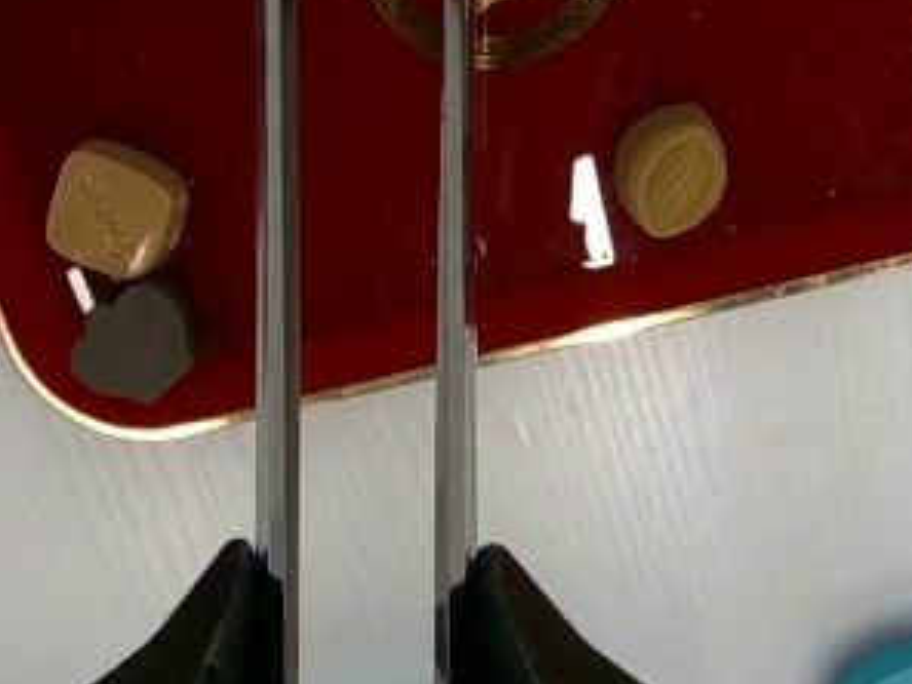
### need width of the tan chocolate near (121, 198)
The width across the tan chocolate near (121, 198) works out to 0.028 m.

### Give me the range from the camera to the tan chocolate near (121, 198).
Relative to the camera, the tan chocolate near (121, 198) sits at a depth of 0.252 m.

